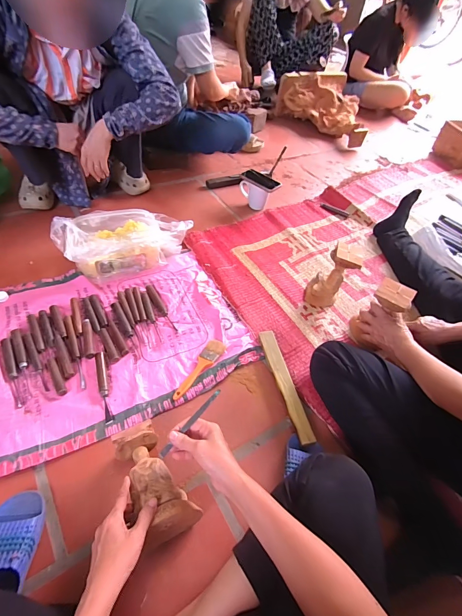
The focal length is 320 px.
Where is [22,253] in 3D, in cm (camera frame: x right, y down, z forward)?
(-61.4, -16.2, 95.6)

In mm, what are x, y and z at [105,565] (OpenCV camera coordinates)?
(-160, 329, 415)

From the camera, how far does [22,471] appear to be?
0.583m

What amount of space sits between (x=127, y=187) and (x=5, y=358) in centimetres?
75.4

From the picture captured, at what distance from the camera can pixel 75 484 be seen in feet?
1.913

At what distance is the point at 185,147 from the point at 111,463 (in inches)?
47.80

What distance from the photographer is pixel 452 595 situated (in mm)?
530

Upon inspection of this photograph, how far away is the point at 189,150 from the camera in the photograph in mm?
1348

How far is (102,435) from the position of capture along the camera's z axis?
639 mm

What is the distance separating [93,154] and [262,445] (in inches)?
34.32

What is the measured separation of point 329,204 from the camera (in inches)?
51.21

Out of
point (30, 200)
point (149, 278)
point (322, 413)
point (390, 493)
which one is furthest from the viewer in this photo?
point (30, 200)

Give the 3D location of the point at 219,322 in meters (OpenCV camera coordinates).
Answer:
(-0.029, 0.038, 0.842)

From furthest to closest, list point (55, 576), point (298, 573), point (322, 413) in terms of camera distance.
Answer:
point (322, 413) → point (55, 576) → point (298, 573)

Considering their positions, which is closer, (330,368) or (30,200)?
(330,368)

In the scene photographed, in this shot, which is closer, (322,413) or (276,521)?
(276,521)

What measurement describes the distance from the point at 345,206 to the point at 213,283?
68.7cm

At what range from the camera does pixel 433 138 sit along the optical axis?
6.312ft

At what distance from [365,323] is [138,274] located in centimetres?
63.4

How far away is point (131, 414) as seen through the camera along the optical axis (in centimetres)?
67.0

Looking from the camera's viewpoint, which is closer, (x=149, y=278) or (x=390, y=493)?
(x=390, y=493)

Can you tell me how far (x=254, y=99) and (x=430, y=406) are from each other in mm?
1660

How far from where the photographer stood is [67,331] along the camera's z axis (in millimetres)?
779
